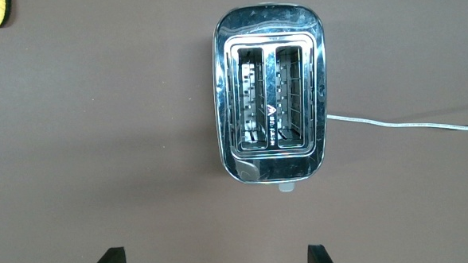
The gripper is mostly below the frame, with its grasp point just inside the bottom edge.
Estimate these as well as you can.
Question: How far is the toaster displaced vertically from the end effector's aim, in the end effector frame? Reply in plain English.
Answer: It's 96 mm up.

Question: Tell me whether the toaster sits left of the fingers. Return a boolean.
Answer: False

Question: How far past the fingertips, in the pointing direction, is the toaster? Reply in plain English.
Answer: Estimated 272 mm.

